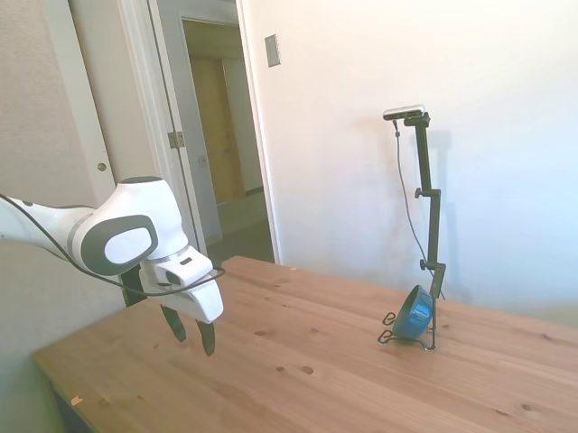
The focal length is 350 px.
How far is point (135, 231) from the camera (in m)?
0.530
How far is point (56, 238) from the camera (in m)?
0.557
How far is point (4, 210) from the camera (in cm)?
50.0
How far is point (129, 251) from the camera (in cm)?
52.7
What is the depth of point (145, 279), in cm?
69.0
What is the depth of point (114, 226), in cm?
51.3
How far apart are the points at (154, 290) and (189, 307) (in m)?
0.102
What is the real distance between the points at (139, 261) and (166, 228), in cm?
7.0
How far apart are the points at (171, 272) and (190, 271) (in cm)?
3.2
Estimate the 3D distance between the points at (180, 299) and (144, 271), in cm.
10.4
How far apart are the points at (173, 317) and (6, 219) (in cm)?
33.3
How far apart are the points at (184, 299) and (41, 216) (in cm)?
25.9
